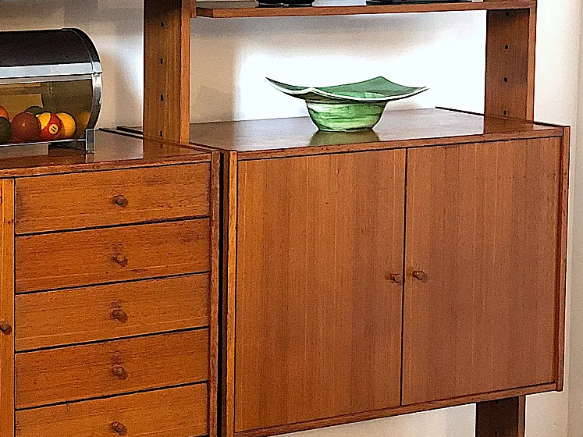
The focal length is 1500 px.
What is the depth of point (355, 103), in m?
3.021
